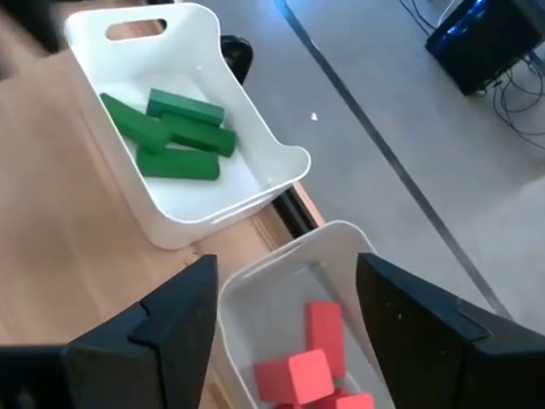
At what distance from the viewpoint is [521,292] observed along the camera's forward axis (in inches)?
70.19

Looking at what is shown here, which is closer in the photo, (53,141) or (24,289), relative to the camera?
(24,289)

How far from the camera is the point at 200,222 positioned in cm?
24.8

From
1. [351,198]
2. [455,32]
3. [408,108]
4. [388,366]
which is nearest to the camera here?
[388,366]

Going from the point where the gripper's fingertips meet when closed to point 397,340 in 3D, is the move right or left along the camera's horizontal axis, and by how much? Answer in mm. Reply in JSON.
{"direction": "right", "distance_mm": 22}

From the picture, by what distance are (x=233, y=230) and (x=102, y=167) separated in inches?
5.12

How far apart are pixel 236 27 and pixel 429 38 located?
4.795ft

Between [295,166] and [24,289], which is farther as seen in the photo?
[295,166]

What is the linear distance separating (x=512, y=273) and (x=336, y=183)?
1007mm

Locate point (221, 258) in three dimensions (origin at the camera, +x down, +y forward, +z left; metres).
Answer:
(0.048, 0.329, 0.046)

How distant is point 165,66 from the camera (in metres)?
0.369

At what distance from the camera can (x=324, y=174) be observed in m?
1.575

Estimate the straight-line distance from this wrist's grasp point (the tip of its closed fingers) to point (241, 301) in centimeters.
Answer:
21.7

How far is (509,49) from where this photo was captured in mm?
2174

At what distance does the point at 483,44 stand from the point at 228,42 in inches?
94.94

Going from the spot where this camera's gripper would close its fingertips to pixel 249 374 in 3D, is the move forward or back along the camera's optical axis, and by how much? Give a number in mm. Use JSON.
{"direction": "forward", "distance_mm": 185}

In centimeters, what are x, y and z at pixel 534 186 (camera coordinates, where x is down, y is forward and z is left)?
(-10.4, 224.6, -155.2)

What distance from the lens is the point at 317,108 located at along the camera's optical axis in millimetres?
1745

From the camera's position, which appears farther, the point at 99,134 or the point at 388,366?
the point at 99,134

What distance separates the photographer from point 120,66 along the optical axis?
0.338 meters

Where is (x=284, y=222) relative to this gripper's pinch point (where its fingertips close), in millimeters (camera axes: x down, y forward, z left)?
(-1, 263, -6)

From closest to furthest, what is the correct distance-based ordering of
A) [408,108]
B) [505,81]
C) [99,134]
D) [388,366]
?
[388,366], [99,134], [408,108], [505,81]

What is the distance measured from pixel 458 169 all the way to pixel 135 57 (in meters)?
1.997

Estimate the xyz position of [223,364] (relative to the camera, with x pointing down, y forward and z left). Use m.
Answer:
(0.117, 0.266, 0.036)

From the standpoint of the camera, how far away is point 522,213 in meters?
2.075

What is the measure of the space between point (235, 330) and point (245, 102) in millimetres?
206

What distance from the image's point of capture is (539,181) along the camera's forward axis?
2.310 meters
